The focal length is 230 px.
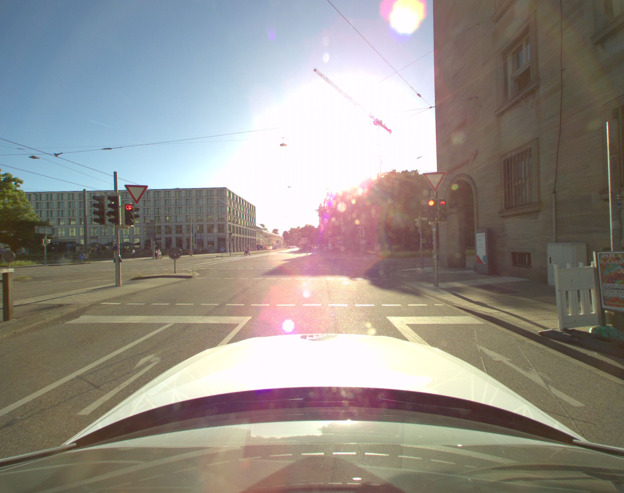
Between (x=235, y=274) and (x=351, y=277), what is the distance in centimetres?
643

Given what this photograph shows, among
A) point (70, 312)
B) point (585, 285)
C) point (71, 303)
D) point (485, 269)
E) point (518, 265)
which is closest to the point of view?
point (585, 285)

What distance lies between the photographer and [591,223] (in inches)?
250

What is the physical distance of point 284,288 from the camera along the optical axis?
8856mm

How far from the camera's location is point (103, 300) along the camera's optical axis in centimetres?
686

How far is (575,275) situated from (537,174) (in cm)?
605

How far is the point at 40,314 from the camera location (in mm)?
5268

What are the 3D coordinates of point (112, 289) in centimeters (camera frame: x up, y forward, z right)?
(-157, 835, -729)

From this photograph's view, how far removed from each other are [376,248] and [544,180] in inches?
1551

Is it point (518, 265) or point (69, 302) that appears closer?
point (69, 302)

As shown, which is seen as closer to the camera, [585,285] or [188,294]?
[585,285]

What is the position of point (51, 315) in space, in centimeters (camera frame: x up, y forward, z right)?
(-155, 517, -588)

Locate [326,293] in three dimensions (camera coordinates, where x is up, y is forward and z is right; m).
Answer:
(-1.58, 7.76, 0.32)

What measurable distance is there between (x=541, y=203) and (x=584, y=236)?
1.66 meters

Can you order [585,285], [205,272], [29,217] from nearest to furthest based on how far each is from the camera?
[585,285], [205,272], [29,217]

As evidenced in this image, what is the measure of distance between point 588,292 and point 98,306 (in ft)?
33.8

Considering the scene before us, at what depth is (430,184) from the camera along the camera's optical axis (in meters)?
8.63

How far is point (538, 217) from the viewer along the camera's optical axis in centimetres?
788

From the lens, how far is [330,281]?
10.3m

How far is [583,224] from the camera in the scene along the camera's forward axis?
6.54m

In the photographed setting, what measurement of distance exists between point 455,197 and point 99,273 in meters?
23.1

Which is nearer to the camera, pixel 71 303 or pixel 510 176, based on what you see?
pixel 71 303

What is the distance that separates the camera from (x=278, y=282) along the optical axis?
10156 mm
